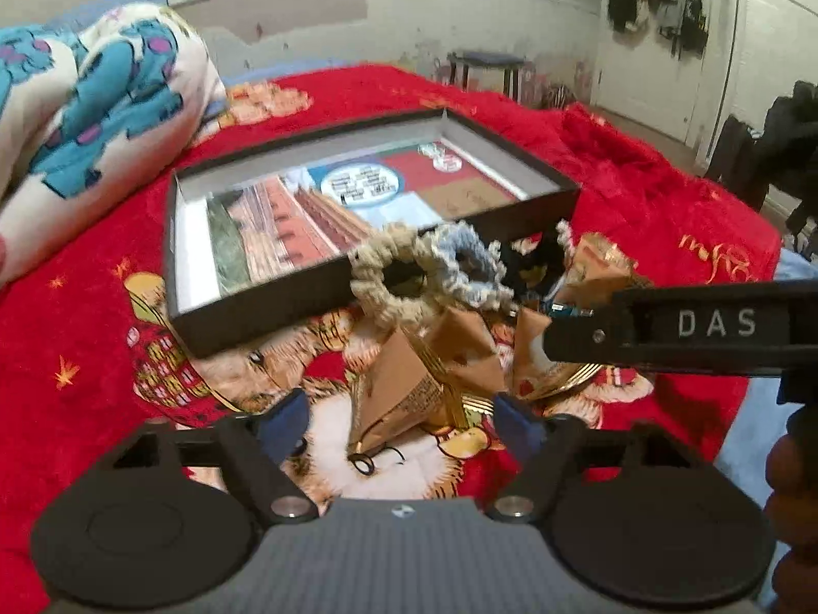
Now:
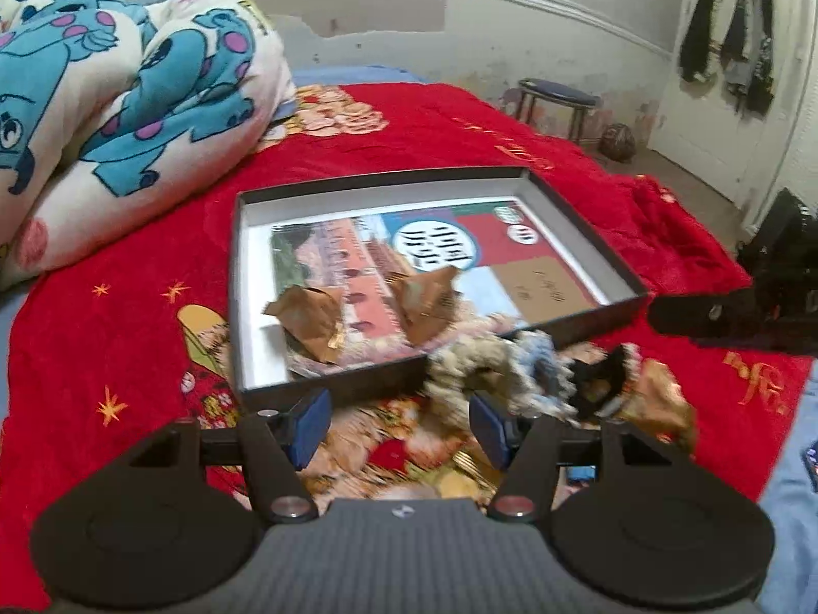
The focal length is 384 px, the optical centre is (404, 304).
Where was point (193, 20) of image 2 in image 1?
[120, 33]
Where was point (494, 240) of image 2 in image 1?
[418, 172]
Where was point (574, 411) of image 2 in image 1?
[511, 293]
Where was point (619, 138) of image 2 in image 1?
[559, 98]
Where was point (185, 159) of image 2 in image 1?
[124, 156]
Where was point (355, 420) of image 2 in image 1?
[290, 340]
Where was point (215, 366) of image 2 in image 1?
[157, 318]
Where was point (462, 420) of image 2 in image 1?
[390, 315]
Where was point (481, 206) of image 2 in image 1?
[404, 148]
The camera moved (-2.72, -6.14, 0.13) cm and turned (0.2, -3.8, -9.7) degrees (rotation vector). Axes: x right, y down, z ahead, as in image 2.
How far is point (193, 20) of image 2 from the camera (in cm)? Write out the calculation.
Match in image 1: (120, 33)
Lens distortion: too large to triangulate
Depth by eye ~ 31.9 cm
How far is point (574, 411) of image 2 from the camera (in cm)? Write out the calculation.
Match in image 1: (511, 293)
Lens distortion: too large to triangulate
Depth by eye ~ 21.9 cm
